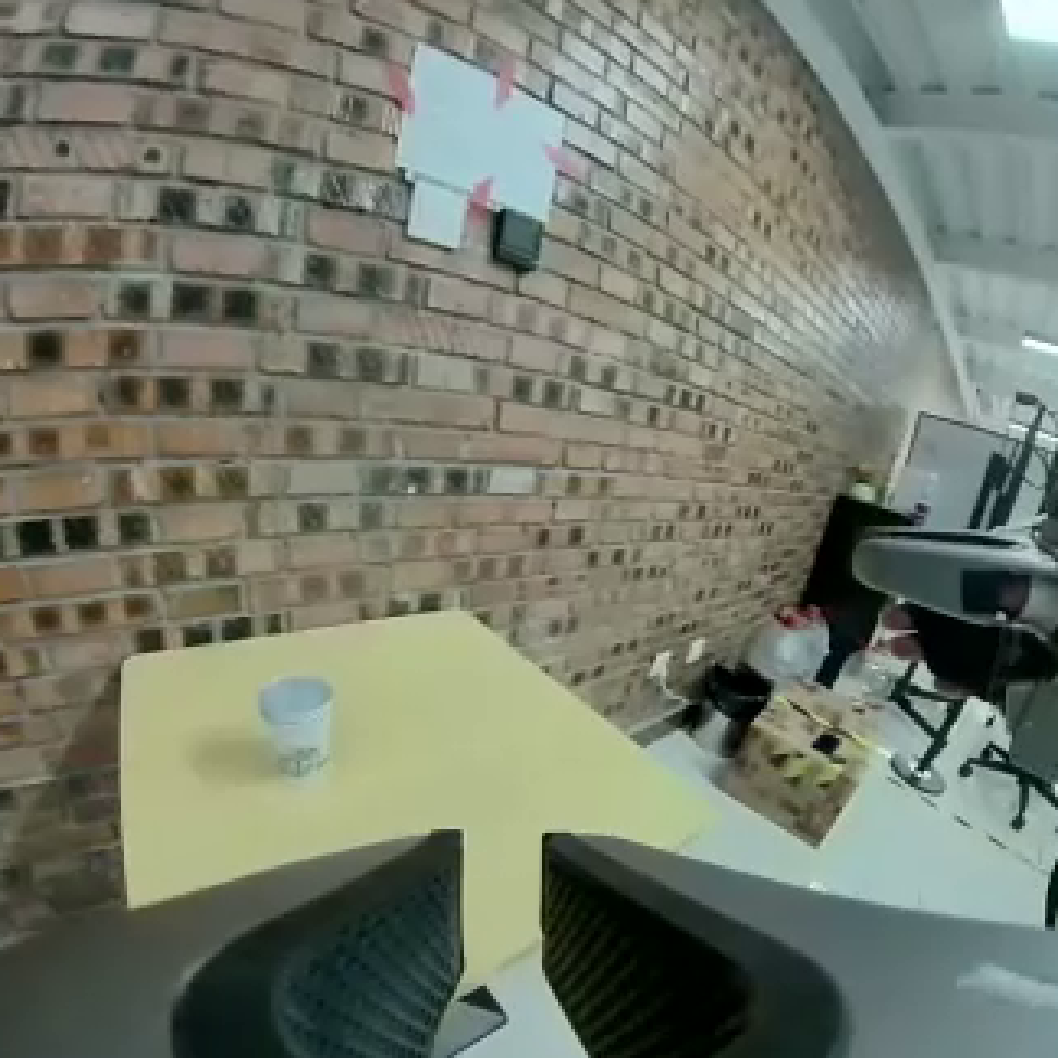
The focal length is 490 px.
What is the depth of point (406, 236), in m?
0.630
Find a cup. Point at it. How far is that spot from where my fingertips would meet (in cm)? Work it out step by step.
Where the fingertips would meet: pixel (527, 826), depth ≈ 11.0 cm
Cup: pixel (302, 700), depth ≈ 51.4 cm
Ahead = object depth - fingertip depth = 51.4 - 11.0 = 40.4 cm
Right of the fingertips ≈ -21.7 cm
Down from the fingertips ≈ 5.7 cm
Distance = sqrt(ahead^2 + right^2 + down^2) = sqrt(40.4^2 + (-21.7)^2 + 5.7^2) = 46.2 cm
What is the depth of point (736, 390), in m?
1.275
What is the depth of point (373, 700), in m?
0.661
